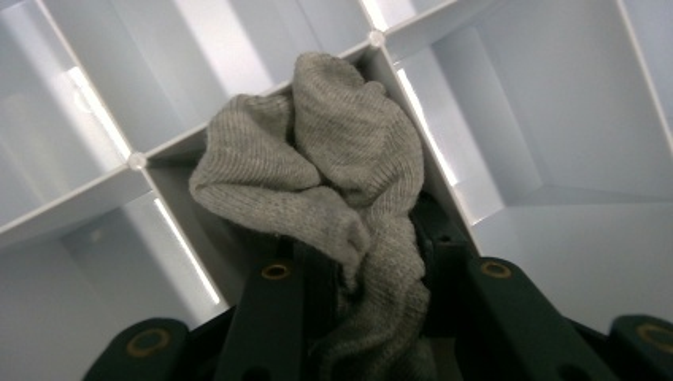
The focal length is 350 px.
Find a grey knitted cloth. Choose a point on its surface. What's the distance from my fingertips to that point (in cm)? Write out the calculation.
Where the fingertips would meet: pixel (363, 210), depth ≈ 11.2 cm
Grey knitted cloth: pixel (310, 170), depth ≈ 7.0 cm
Ahead = object depth − fingertip depth = 7.0 − 11.2 = -4.2 cm
Right of the fingertips ≈ -1.4 cm
Down from the fingertips ≈ -1.1 cm
Straight-line distance = √(ahead² + right² + down²) = √((-4.2)² + (-1.4)² + (-1.1)²) = 4.6 cm
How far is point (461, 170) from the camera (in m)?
0.137
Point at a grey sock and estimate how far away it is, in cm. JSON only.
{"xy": [356, 135], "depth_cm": 6.8}
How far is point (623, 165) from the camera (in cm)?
10.4
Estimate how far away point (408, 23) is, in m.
0.077
